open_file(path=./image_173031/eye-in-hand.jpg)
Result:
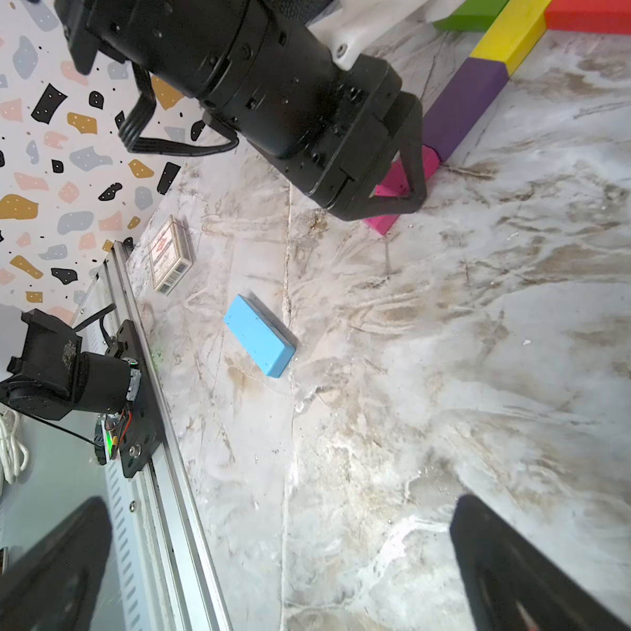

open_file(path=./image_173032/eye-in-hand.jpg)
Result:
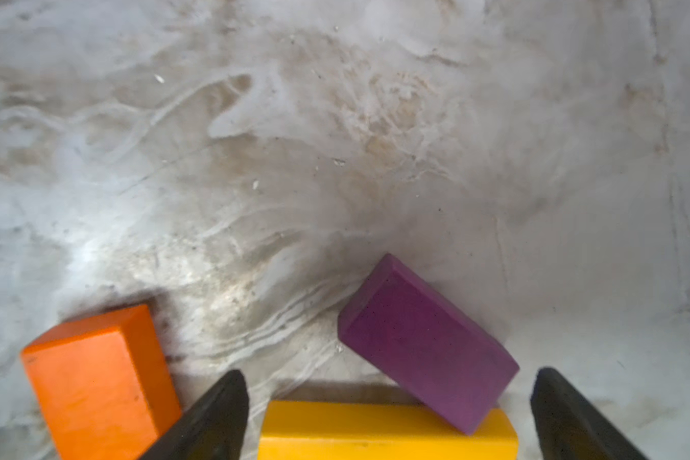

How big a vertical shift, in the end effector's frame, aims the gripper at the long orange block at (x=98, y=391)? For the arm to point straight at the long orange block at (x=98, y=391), its up/down shift in the gripper's own frame is 0.3 inches down.
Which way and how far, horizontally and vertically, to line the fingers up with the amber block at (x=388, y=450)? For the TCP to aim directly at the amber block at (x=388, y=450), the required in-plane correction is 0.1 inches to the left and 1.5 inches down.
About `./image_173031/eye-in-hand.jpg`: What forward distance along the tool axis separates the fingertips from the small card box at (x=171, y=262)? The gripper's remaining advance to be level with the small card box at (x=171, y=262) is 14.0 inches.
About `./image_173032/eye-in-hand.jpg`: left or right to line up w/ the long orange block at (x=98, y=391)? With respect to the fingers, the long orange block at (x=98, y=391) is located on the left.
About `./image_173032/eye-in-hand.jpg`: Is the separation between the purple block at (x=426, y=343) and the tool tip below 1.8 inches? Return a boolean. True
